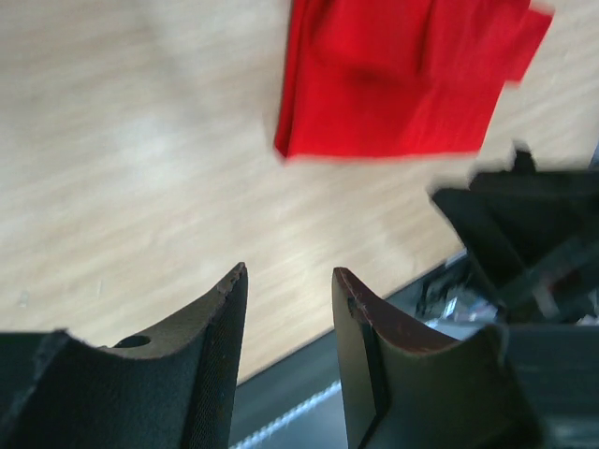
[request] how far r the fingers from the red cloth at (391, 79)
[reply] approximately 203 mm
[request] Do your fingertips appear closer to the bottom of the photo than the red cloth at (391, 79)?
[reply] yes
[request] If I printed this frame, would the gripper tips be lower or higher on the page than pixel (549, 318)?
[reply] higher
